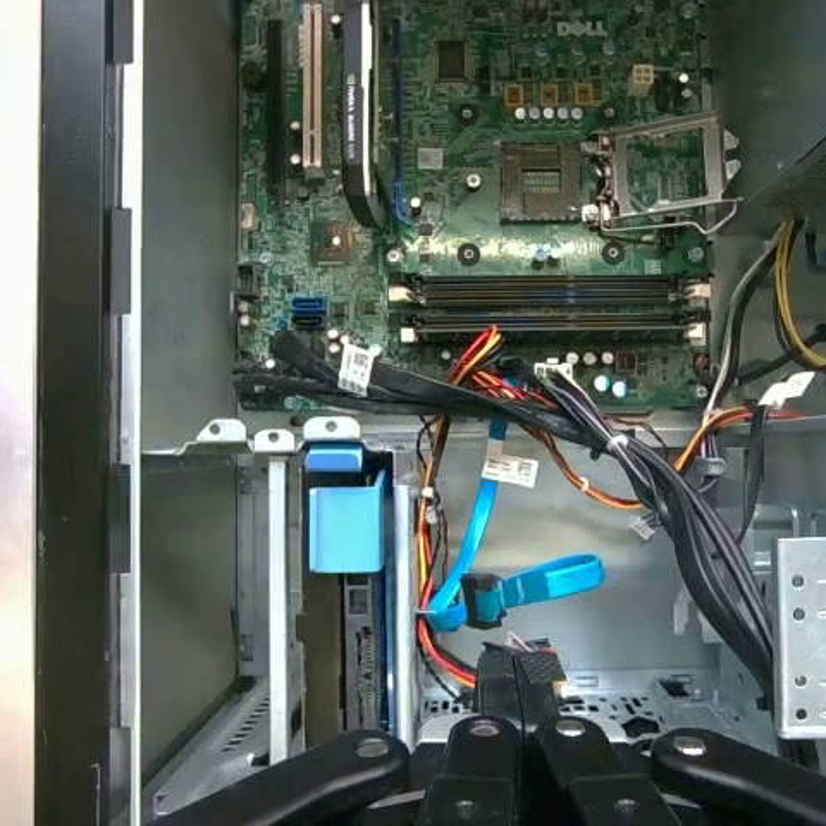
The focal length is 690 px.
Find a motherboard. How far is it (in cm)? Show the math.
Location: (465, 167)
Opposite edges: (240, 194), (715, 206)
Size in pixels = √((715 - 240)² + (206 - 194)²) = 475 px
True size ≈ 24.2 cm
Depth = focal length × true size / size in pixels = 690 × 24.2 / 475 = 35.2 cm
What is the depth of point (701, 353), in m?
0.347
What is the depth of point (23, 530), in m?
0.368
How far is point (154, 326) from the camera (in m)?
0.260
